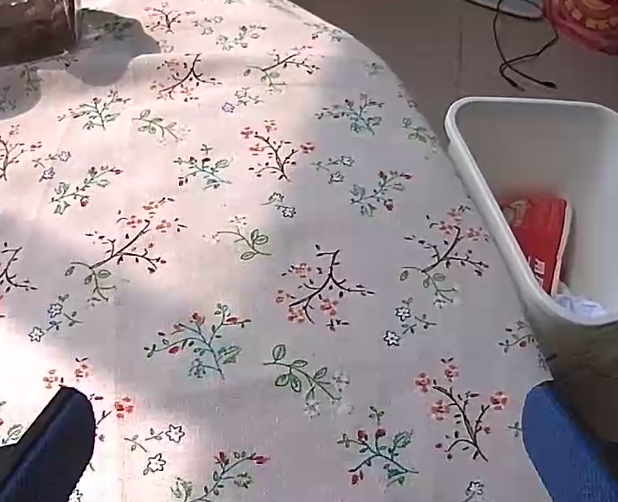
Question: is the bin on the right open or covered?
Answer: open, no lid on it

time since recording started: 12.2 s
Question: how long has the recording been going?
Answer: it's been going for 12.2 seconds.

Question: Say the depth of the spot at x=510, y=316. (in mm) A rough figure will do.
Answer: 308 mm.

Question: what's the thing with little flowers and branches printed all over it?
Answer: a floral tablecloth

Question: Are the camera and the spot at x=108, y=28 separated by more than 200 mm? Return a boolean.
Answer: True

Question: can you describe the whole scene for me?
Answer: a table covered in a pale cloth with red, green and dark floral sprigs fills most of the view, with patches of sunlight on it. to the right there's a white bin with a red packet inside, and a dark cable lies on the floor behind it. two blue gripper fingers poke in at the bottom corners.

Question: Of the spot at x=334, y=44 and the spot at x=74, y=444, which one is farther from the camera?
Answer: The spot at x=334, y=44.

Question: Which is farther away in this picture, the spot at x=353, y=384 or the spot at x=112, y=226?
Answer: The spot at x=112, y=226.

